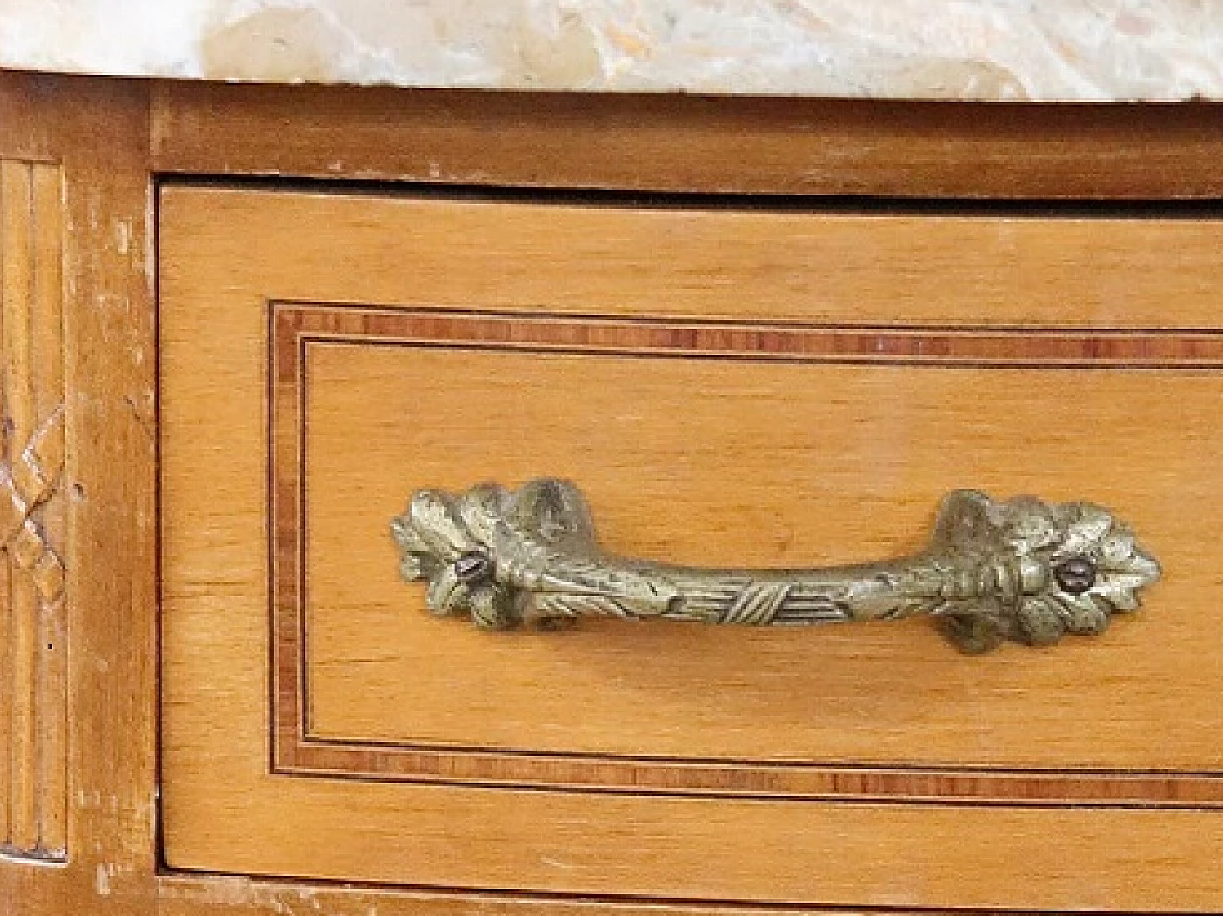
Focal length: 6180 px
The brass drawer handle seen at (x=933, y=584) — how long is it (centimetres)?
around 11.1 centimetres
